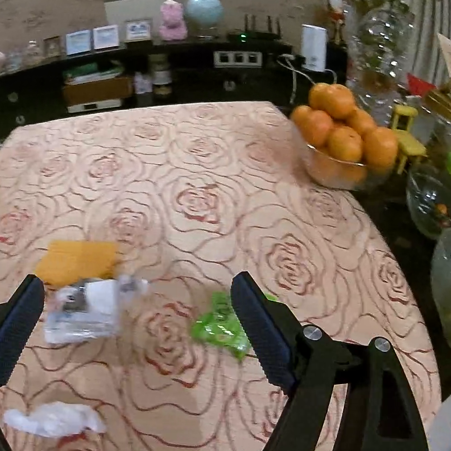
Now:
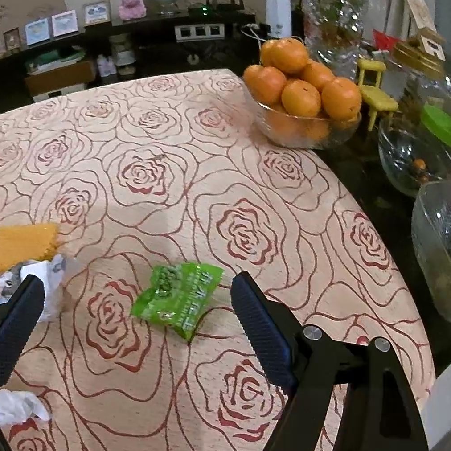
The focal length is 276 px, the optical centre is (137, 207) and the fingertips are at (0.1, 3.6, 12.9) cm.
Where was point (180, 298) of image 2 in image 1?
[237, 322]
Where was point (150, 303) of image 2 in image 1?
[207, 325]
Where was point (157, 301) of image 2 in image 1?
[214, 323]
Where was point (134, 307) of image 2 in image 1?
[192, 328]
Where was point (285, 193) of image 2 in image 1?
[325, 230]
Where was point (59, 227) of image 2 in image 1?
[116, 246]
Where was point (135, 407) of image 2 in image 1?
[188, 420]
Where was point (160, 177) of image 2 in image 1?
[213, 206]
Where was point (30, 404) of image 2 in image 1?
[85, 416]
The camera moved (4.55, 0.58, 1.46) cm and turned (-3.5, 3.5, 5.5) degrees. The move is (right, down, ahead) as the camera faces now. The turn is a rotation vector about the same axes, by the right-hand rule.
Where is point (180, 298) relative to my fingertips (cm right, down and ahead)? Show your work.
Same point in image 1: (237, 322)
Lens distortion: too large to triangulate
Depth ≈ 19.6 cm
Right of the camera ≈ 3.2 cm
Down from the camera ≈ 6.8 cm
Offset = (right, down, depth) - fingertips = (3.2, 6.8, 19.6) - (0.1, 3.6, 12.9) = (3.1, 3.2, 6.7) cm
Would the fingertips close on that exact spot? no
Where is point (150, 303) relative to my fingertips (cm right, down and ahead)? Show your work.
Same point in image 1: (207, 325)
Lens distortion: too large to triangulate
Depth ≈ 20.8 cm
Right of the camera ≈ 1.1 cm
Down from the camera ≈ 7.6 cm
Offset = (right, down, depth) - fingertips = (1.1, 7.6, 20.8) - (0.1, 3.6, 12.9) = (1.0, 4.0, 7.9) cm
Would the fingertips close on that exact spot? no
